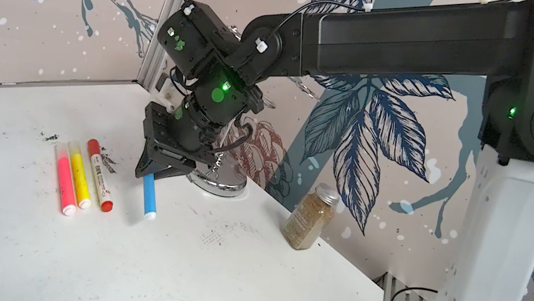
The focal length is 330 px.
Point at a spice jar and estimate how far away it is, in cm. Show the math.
Location: (313, 214)
Edge pixels: (291, 245), (331, 187)
Span in pixels = √((331 − 291)² + (245 − 187)²) = 70 px
True span ≈ 12.2 cm
Depth = focal length × true span ÷ span in pixels = 330 × 12.2 ÷ 70 = 57.5 cm
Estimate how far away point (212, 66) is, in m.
0.378
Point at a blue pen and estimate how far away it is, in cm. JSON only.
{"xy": [148, 178], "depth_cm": 46.9}
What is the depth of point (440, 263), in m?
0.647
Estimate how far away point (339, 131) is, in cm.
69.4
